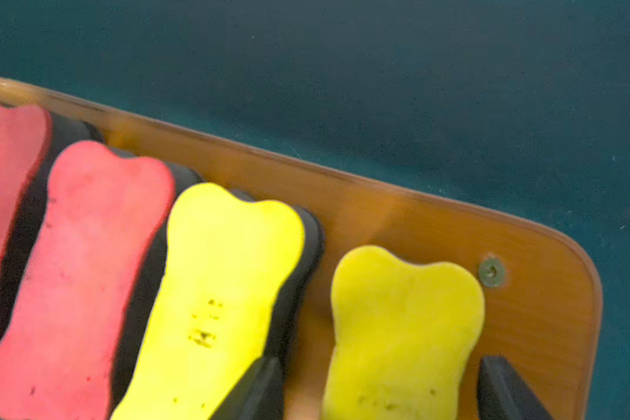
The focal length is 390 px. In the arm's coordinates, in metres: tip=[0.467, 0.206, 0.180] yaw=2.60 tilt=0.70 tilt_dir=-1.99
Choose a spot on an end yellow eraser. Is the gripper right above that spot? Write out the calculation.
End yellow eraser: at (402, 353)
Going straight down, the gripper lands at: (385, 391)
Offset right in the picture ≈ 0.004 m
Offset up in the picture ≈ 0.009 m
Picture right, in the arm's axes = (cos(yaw), sin(yaw)) = (cos(2.60), sin(2.60)) = (-0.857, 0.516)
Picture up, in the arm's axes = (-sin(yaw), cos(yaw)) = (-0.516, -0.857)
Move = offset right × picture right + offset up × picture up = 0.004 × (-0.857, 0.516) + 0.009 × (-0.516, -0.857) = (-0.008, -0.006) m
New position = tip + move = (0.467, 0.206) + (-0.008, -0.006) = (0.459, 0.200) m
Length of the move = √((-0.008)² + (-0.006)²) = 0.010 m
Lined up (within 0.02 m)? 0.010 < 0.02, so yes
